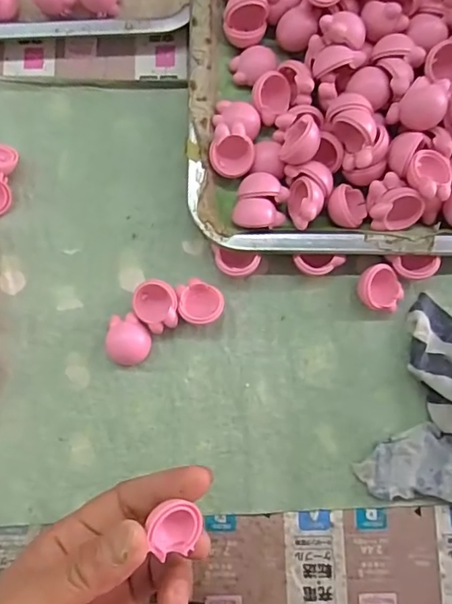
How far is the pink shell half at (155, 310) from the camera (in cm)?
34.1
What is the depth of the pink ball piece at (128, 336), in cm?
34.3
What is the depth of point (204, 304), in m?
0.335
